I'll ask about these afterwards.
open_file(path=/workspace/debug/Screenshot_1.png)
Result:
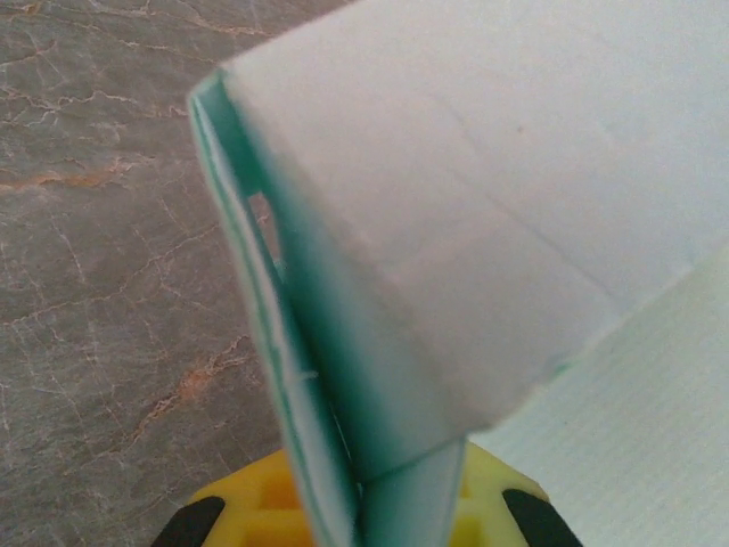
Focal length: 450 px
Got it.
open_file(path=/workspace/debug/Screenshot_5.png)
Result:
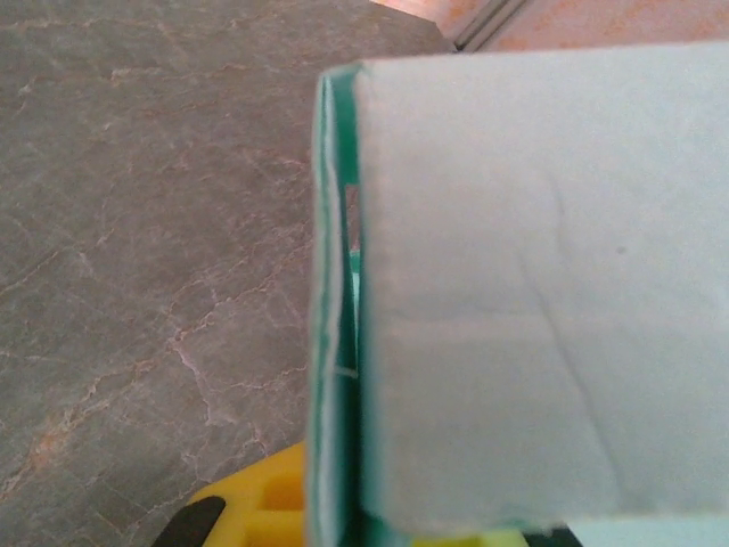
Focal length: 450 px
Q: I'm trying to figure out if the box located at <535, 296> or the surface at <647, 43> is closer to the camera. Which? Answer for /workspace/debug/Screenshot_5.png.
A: box located at <535, 296>
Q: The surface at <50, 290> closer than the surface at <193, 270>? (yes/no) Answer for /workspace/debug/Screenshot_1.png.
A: Yes
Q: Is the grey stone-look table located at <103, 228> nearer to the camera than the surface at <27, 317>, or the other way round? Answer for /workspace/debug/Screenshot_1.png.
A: surface at <27, 317>
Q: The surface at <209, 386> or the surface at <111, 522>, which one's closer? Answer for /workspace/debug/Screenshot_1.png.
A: surface at <111, 522>
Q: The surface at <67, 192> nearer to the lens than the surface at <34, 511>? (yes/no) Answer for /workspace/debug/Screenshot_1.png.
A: No
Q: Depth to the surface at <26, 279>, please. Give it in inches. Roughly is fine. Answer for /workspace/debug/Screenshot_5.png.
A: 7
